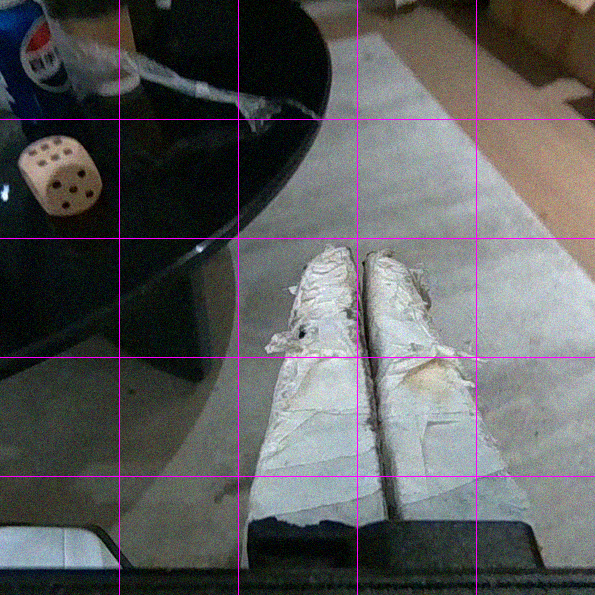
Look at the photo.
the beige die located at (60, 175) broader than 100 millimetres no
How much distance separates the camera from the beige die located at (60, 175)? 434 millimetres or so.
